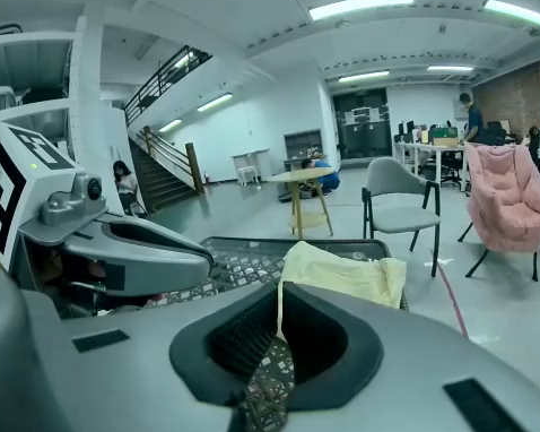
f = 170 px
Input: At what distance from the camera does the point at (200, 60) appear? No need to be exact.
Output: 293 centimetres
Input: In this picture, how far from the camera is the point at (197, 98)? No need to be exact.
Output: 393 centimetres
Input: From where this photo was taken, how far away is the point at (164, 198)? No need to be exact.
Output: 345 centimetres
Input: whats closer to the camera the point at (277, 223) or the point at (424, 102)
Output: The point at (277, 223)
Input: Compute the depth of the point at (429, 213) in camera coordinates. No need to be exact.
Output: 86 centimetres
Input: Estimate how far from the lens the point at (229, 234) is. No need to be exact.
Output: 225 centimetres
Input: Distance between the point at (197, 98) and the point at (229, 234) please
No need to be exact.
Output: 410 centimetres
